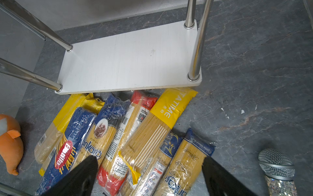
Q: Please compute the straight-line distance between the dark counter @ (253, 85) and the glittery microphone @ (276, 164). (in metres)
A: 0.181 metres.
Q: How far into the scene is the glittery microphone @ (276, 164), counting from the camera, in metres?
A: 0.217 metres.
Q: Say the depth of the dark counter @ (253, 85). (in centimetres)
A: 30.1 centimetres.
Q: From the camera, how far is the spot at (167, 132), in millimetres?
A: 287 millimetres.
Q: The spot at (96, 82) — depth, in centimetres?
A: 36.4 centimetres.
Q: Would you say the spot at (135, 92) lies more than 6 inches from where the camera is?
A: Yep.
